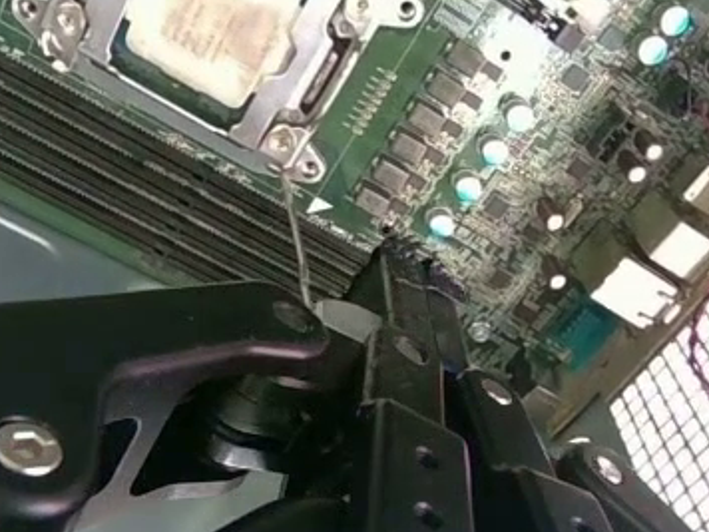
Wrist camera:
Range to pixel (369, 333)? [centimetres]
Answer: 12.6 cm
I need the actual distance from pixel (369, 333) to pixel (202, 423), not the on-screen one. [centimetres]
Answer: 3.3 cm
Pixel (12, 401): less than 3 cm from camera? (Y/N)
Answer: N
